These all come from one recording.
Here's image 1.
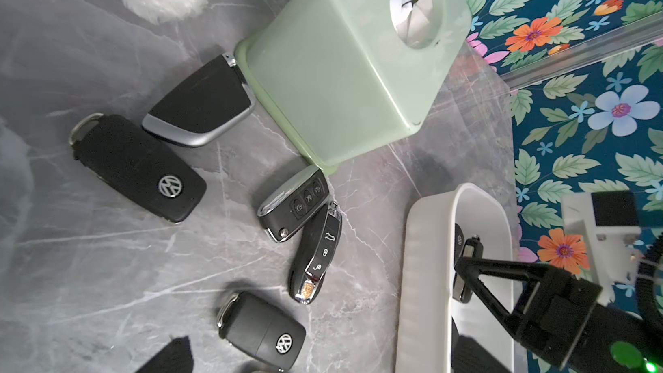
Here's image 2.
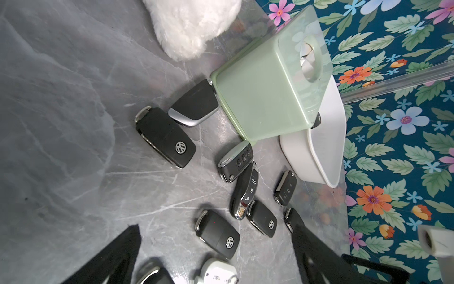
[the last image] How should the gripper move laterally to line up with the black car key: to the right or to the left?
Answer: Left
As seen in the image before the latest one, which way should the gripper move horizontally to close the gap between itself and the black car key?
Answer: Left
